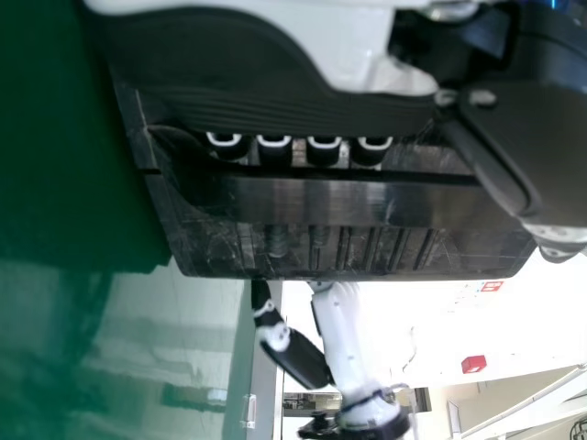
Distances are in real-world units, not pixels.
Question: Please compute the straight-line distance between the spot at 171,131 and the spot at 193,262. Roughly is fine.
Answer: 99 millimeters.

Question: What is the direct line distance between the spot at 539,306 and the spot at 58,132? Roughly is fine.
Answer: 1192 millimeters.

Question: The spot at 479,330 from the spot at 210,361, distance? Roughly is fine.
Answer: 935 millimeters.

